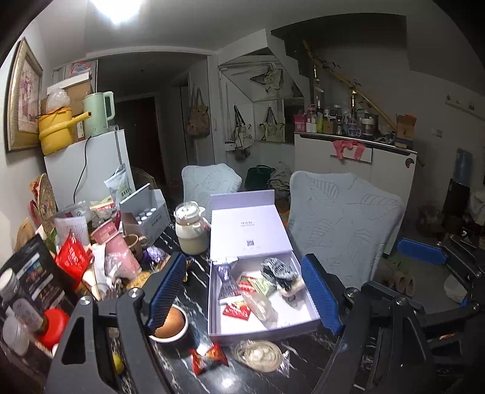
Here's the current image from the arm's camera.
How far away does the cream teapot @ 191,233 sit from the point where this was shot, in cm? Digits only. 53.5
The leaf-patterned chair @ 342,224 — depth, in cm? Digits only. 58.8
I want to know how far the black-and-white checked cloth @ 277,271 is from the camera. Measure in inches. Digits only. 15.6
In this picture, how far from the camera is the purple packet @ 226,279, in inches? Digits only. 16.3
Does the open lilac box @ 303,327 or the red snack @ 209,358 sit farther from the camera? open lilac box
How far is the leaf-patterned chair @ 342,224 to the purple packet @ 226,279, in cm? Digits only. 44.4
